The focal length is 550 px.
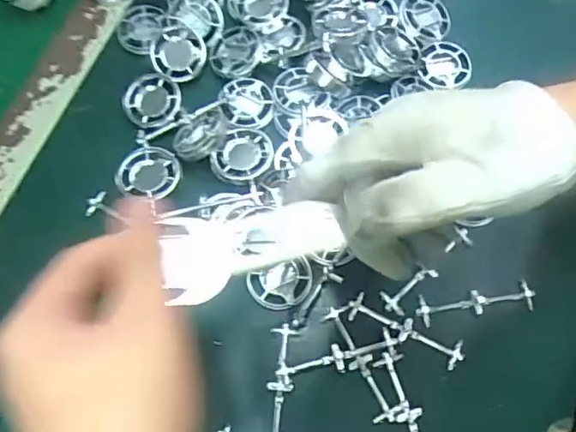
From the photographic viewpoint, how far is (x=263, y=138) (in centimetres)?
35.6

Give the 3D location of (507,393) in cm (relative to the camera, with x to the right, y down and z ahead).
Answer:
(13.7, 11.0, 34.3)

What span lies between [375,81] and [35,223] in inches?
9.69

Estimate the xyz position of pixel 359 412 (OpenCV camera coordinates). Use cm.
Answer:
(4.1, 11.3, 31.6)

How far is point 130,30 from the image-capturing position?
1.320 ft

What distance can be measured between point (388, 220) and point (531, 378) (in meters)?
0.194

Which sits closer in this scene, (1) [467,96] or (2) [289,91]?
(1) [467,96]

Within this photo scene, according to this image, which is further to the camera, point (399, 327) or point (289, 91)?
point (289, 91)

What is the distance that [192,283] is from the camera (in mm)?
231

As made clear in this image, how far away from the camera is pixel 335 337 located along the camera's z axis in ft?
1.078

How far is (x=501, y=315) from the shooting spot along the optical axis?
0.343m

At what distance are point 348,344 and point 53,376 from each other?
0.184 m

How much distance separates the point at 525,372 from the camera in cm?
34.2

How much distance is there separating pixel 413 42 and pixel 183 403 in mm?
300

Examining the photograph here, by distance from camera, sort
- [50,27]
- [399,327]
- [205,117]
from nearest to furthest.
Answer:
[399,327], [205,117], [50,27]

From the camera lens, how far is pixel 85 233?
0.363 m

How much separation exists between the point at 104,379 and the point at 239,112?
0.228 metres

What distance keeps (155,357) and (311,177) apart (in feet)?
0.345

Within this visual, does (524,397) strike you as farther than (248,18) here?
No

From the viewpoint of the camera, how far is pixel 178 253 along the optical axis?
0.769 ft

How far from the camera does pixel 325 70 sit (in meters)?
0.369

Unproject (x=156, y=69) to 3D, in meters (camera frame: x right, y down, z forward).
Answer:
(-0.092, -0.103, 0.387)

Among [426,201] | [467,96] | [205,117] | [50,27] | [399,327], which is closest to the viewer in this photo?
[426,201]
